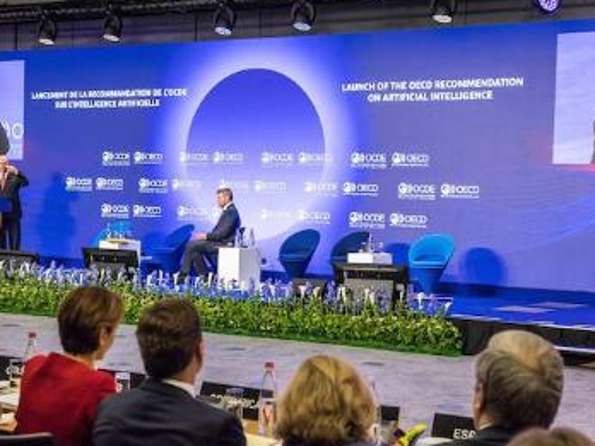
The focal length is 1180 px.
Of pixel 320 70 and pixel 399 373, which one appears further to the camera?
pixel 320 70

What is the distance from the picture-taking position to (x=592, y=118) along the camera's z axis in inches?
462

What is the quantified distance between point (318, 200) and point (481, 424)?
36.3 ft

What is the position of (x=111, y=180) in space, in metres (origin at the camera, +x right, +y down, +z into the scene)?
(-2.37, -0.55, 15.04)

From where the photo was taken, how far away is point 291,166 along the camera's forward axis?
541 inches

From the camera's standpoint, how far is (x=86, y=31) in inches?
647

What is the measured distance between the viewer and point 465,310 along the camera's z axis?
10.8 metres

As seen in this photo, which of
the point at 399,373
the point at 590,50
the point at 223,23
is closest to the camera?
the point at 399,373

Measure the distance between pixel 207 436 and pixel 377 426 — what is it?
0.54 m

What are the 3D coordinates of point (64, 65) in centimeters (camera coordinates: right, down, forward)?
(-307, -207, 1547)

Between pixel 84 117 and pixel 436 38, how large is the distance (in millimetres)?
5064

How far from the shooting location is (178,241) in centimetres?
1390

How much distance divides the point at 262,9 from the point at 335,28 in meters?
1.14

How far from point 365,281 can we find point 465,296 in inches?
91.4

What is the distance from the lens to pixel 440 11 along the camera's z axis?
1242 centimetres

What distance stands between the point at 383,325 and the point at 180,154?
17.9 feet

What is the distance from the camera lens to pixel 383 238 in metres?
12.9

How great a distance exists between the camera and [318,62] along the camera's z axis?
1353 centimetres

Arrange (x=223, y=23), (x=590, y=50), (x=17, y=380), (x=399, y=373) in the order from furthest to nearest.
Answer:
(x=223, y=23)
(x=590, y=50)
(x=399, y=373)
(x=17, y=380)

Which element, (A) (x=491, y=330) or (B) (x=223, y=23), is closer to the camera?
(A) (x=491, y=330)

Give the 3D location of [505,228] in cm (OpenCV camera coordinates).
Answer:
(217, 5, 1226)

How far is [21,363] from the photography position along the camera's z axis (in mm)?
4459
